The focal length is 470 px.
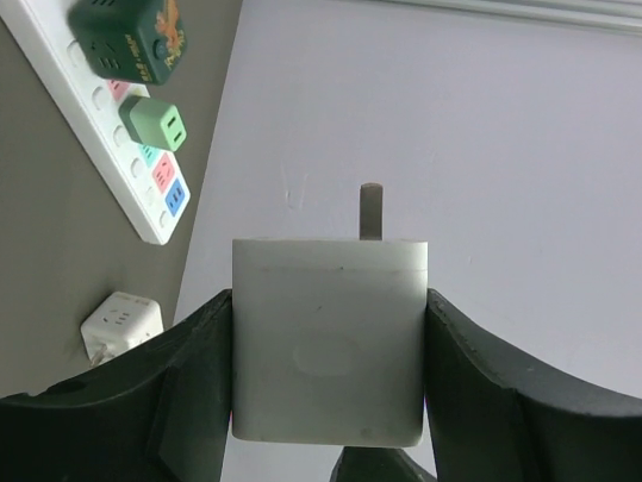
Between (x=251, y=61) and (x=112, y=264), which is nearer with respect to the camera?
(x=112, y=264)

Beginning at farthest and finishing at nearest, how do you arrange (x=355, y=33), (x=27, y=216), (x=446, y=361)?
1. (x=355, y=33)
2. (x=27, y=216)
3. (x=446, y=361)

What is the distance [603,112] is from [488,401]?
0.708m

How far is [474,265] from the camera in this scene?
0.645 metres

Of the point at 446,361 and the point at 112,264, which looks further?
the point at 112,264

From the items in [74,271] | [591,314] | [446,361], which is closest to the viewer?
[446,361]

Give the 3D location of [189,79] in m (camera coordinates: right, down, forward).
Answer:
(-0.162, -0.201, 0.573)

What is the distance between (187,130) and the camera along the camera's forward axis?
1.950ft

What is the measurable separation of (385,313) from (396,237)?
22.00 inches

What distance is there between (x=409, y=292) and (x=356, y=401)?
3.1 cm

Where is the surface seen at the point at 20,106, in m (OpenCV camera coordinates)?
(-0.221, -0.099, 0.339)

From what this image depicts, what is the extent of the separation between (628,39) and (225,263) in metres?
0.662

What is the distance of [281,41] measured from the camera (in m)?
0.719

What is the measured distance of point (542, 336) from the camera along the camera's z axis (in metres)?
0.618

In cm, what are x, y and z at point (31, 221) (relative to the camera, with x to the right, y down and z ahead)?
(-23.2, -1.5, 37.1)

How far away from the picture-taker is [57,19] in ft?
1.051

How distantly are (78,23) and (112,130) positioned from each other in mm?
96

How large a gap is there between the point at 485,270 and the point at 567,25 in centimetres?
37.7

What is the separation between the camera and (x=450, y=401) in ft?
0.318

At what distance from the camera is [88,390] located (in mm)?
69

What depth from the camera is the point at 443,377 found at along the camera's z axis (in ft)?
0.338

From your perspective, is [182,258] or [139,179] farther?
[182,258]

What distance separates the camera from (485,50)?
67.2 cm
